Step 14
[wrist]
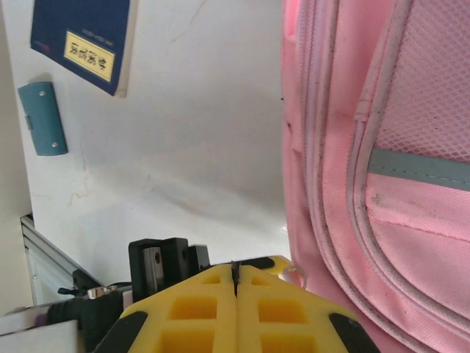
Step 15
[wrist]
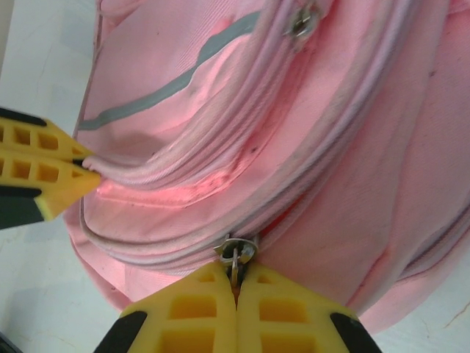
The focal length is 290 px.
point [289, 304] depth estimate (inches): 2.8
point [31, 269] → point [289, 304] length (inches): 20.1
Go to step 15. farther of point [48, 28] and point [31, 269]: point [48, 28]
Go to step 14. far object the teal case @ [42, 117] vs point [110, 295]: teal case @ [42, 117]
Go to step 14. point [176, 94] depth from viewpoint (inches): 11.1
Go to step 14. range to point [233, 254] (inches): 11.5
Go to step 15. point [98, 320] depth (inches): 13.5
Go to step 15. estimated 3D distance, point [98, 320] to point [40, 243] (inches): 7.0
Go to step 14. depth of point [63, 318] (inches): 6.7
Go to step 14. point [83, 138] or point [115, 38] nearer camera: point [115, 38]
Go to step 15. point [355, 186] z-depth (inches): 3.9
